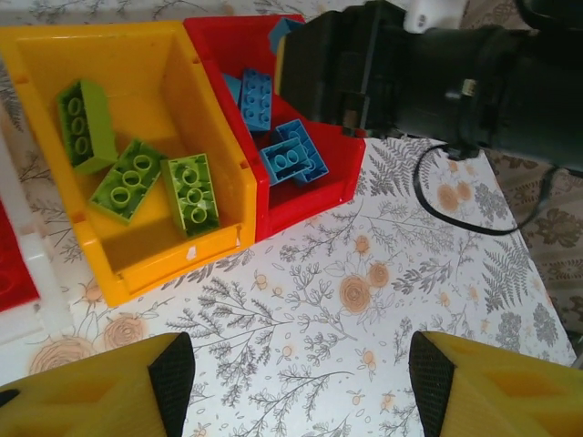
### Would the claim 'the blue brick @ [256, 91] sits to the left of the green brick @ [84, 111] from the camera's view' be a mistake?
yes

### Which direction, right or left, must x grow across the image so that the green brick @ [84, 111] gets a larger x than the blue brick @ [256, 91]?
left

